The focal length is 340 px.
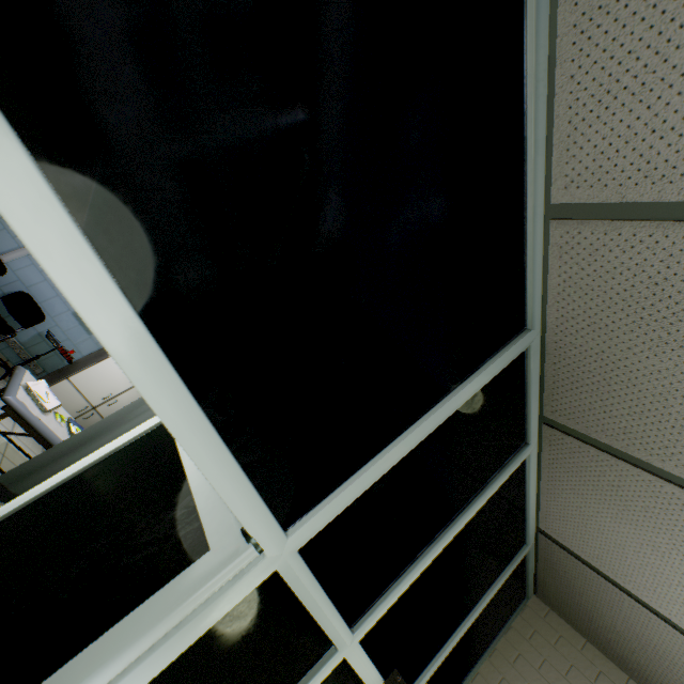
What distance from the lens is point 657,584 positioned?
5.31ft

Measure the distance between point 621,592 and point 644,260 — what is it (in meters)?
1.91

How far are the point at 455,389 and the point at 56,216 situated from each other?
1158 mm

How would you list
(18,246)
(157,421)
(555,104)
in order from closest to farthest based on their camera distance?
1. (555,104)
2. (157,421)
3. (18,246)

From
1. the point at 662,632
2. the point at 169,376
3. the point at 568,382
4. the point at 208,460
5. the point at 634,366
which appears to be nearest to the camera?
the point at 169,376

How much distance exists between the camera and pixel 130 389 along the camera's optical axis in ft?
17.8

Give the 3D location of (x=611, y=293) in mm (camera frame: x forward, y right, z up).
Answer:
(1133, 894, 161)

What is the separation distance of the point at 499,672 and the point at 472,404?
240 cm

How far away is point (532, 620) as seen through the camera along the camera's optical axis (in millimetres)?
2582

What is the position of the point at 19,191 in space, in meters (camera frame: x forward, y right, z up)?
(0.45, -0.43, 0.20)

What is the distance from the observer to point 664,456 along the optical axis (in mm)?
1276

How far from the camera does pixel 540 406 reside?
1.65m

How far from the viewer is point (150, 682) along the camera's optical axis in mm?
854

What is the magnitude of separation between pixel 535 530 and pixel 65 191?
2.81 m

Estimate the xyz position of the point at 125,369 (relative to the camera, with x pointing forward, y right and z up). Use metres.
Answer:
(0.59, -0.37, -0.05)

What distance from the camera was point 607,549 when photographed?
5.81ft

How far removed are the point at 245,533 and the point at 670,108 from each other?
147 centimetres

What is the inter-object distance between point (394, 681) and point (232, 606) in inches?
44.3

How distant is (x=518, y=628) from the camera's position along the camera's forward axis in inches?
101

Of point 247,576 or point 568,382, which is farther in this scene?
point 568,382

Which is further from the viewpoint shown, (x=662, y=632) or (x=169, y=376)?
(x=662, y=632)

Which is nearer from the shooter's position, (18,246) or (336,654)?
(336,654)

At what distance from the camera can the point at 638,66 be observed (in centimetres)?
83
